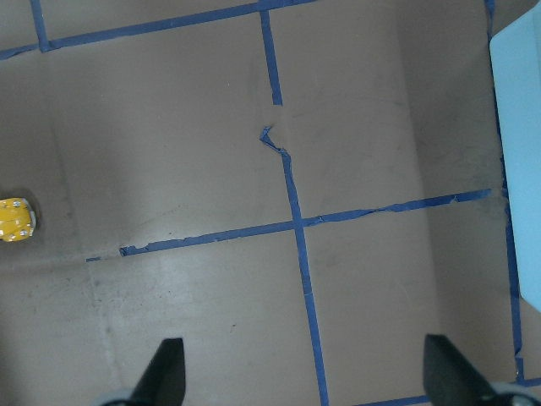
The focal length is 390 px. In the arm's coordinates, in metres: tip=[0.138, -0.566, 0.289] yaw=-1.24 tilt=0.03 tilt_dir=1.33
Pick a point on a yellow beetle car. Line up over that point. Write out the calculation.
Yellow beetle car: pixel (18, 216)
Spot straight below the gripper: (289, 233)
Offset right in the picture: about -0.306 m
Offset up in the picture: about 0.026 m
Picture right, in the arm's axes = (cos(yaw), sin(yaw)) = (cos(-1.24), sin(-1.24)) = (0.325, -0.946)
Picture up, in the arm's axes = (-sin(yaw), cos(yaw)) = (0.946, 0.325)
Move = offset right * picture right + offset up * picture up = -0.306 * (0.325, -0.946) + 0.026 * (0.946, 0.325) = (-0.075, 0.298) m
Target = tip + move = (0.138, -0.566) + (-0.075, 0.298) = (0.063, -0.268) m
Length of the move = sqrt((-0.075)^2 + 0.298^2) = 0.307 m
Lined up already (within 0.02 m)? 0.307 >= 0.02, so no
